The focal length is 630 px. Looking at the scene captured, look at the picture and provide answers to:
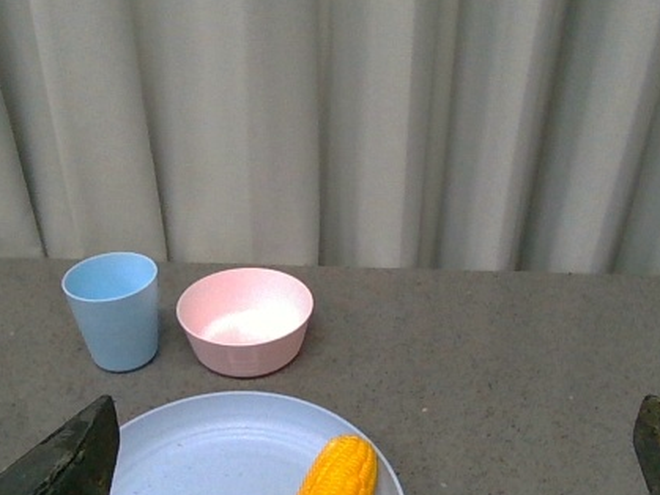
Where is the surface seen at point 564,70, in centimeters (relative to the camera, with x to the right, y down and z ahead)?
(23.6, -17.8, 64.2)

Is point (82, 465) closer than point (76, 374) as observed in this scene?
Yes

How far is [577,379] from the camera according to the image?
541 mm

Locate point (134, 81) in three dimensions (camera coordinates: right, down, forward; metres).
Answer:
(-0.192, -0.163, 0.616)

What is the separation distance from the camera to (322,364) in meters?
0.554

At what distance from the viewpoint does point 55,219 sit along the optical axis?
0.702 m

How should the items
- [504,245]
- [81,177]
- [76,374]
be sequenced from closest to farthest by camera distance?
[76,374]
[81,177]
[504,245]

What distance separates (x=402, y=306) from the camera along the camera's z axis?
25.20 inches

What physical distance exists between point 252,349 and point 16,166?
36.2 centimetres

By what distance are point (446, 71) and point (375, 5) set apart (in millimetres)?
104

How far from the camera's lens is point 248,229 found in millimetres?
686

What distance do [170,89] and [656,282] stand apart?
55.3cm

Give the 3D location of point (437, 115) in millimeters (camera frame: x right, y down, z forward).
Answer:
(110, -136, 658)

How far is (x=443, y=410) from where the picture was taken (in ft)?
1.652

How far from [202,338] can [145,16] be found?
312mm

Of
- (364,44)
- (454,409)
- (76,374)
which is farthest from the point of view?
(364,44)

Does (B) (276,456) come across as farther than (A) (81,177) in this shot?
No

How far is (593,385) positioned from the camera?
53.3 centimetres

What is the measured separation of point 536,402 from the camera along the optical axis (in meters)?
0.513

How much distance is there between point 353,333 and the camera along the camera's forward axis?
1.956ft

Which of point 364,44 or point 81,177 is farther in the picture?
point 81,177

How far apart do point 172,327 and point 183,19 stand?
0.290 metres

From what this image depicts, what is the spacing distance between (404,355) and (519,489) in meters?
0.164
